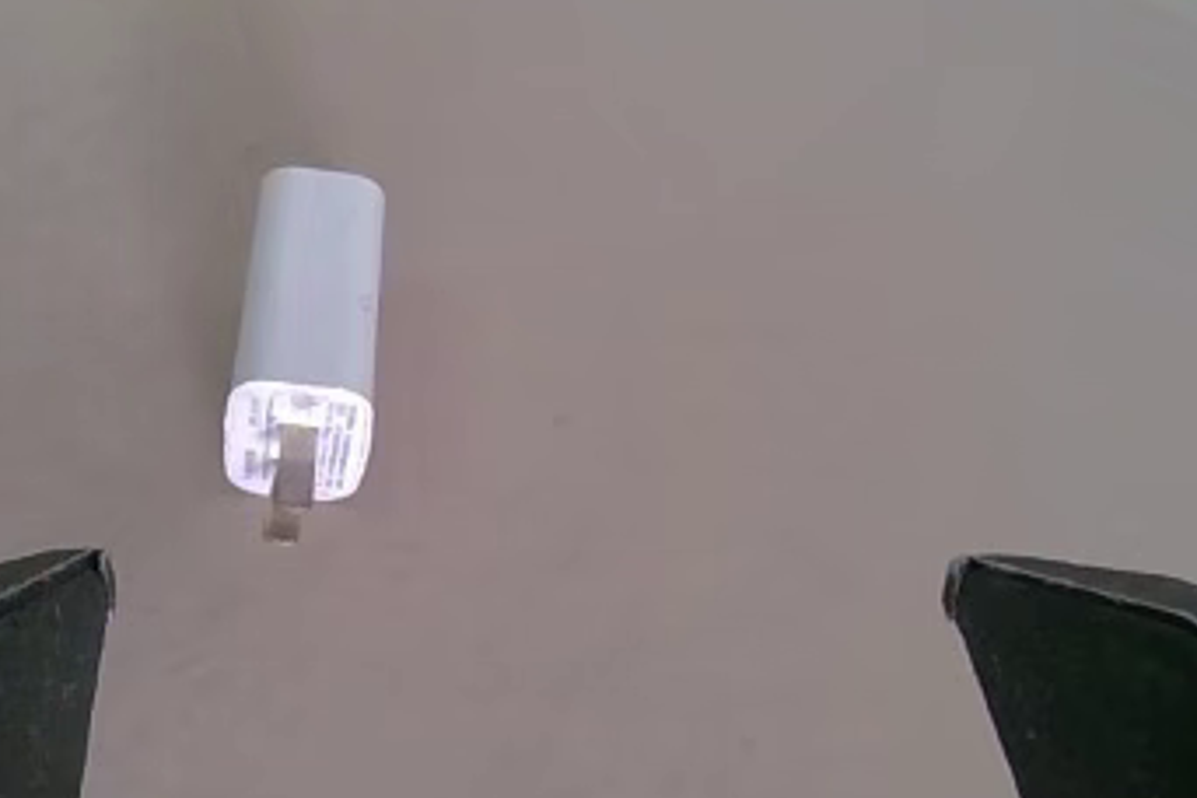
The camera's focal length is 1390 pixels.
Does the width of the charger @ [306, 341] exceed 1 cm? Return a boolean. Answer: True
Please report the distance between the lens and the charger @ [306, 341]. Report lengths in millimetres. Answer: 245 mm
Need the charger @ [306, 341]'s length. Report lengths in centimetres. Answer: 7.0 cm
